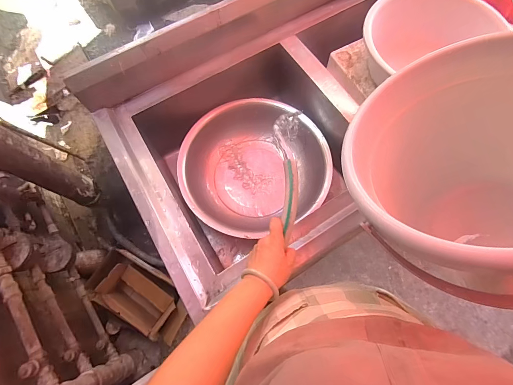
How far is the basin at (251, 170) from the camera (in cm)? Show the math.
Endpoints: (176, 168), (333, 168)
Physical span ≈ 44.5 cm
Span in pixels = 333 - 176 = 157 px
Focal length ≈ 300 px
Depth = focal length * physical span / span in pixels = 300 * 44.5 / 157 = 85.0 cm
